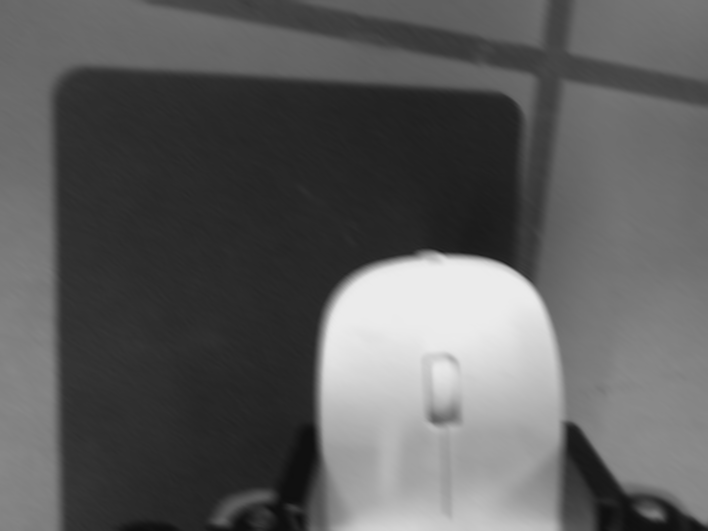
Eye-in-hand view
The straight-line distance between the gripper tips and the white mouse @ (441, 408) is 35 mm.
